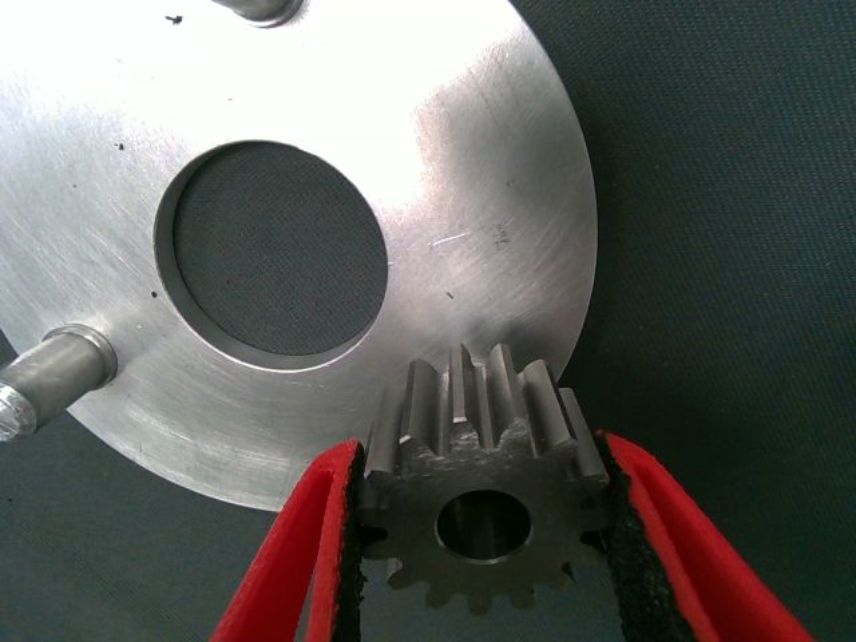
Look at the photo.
The small steel planetary gear at [486, 475] is approximately 3.6 centimetres in width.
The depth of the small steel planetary gear at [486, 475] is 7.7 centimetres.
